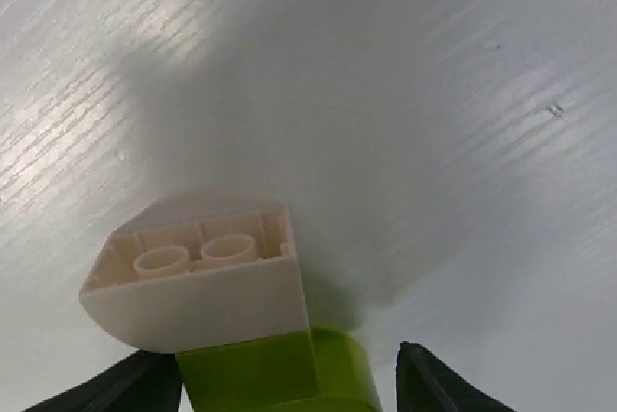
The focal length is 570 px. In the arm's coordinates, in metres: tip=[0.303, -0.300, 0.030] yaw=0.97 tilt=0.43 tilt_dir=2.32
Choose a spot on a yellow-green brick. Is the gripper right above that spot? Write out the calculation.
Yellow-green brick: pixel (283, 398)
Spot straight below the gripper: (281, 353)
Offset right in the picture ≈ -0.001 m
Offset up in the picture ≈ -0.001 m
Picture right, in the arm's axes = (cos(yaw), sin(yaw)) = (cos(0.97), sin(0.97)) = (0.565, 0.825)
Picture up, in the arm's axes = (-sin(yaw), cos(yaw)) = (-0.825, 0.565)
Move = offset right × picture right + offset up × picture up = -0.001 × (0.565, 0.825) + (-0.001) × (-0.825, 0.565) = (0.000, -0.001) m
Target = tip + move = (0.303, -0.300) + (0.000, -0.001) = (0.303, -0.301) m
Length of the move = √(0.000² + (-0.001)²) = 0.001 m
Lined up (within 0.02 m)? 0.001 < 0.02, so yes
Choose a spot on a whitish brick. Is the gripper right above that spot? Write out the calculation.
Whitish brick: pixel (205, 286)
Spot straight below the gripper: (281, 353)
Offset right in the picture ≈ -0.016 m
Offset up in the picture ≈ 0.030 m
Picture right, in the arm's axes = (cos(yaw), sin(yaw)) = (cos(0.97), sin(0.97)) = (0.565, 0.825)
Picture up, in the arm's axes = (-sin(yaw), cos(yaw)) = (-0.825, 0.565)
Move = offset right × picture right + offset up × picture up = -0.016 × (0.565, 0.825) + 0.030 × (-0.825, 0.565) = (-0.034, 0.004) m
Target = tip + move = (0.303, -0.300) + (-0.034, 0.004) = (0.269, -0.296) m
Length of the move = √((-0.034)² + 0.004²) = 0.034 m
Lined up (within 0.02 m)? 0.034 ≥ 0.02, so no
